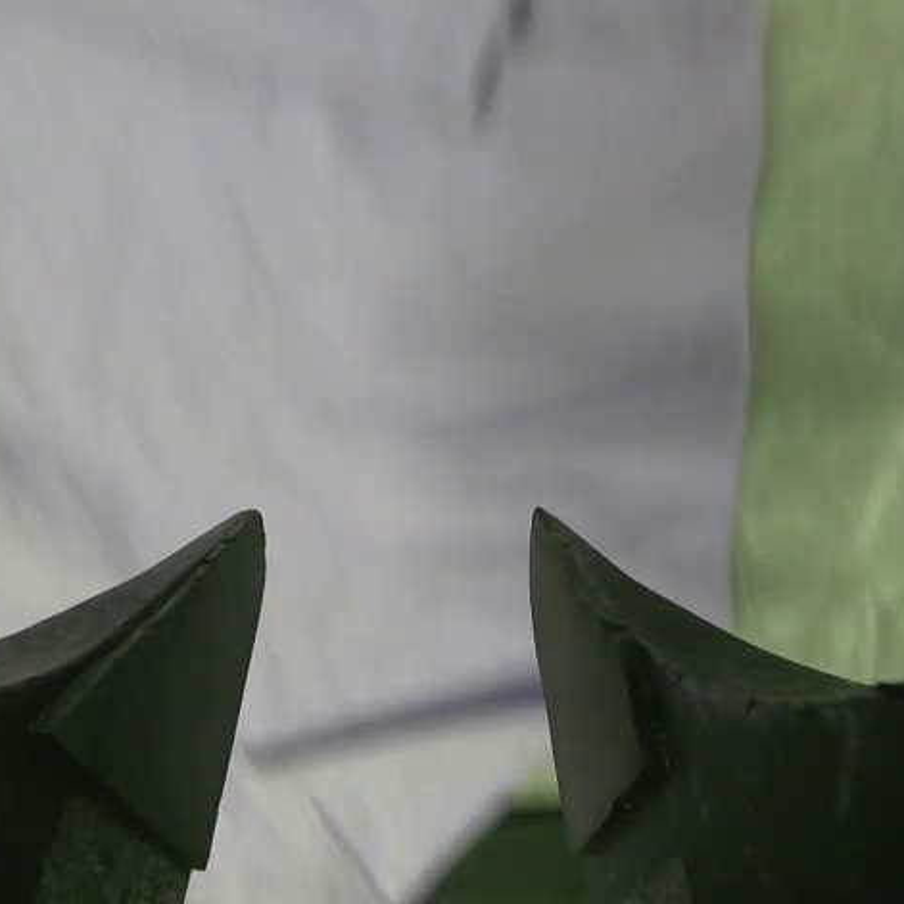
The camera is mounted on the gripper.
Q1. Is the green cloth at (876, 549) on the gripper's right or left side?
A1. right

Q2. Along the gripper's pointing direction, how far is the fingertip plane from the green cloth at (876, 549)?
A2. 1.1 inches

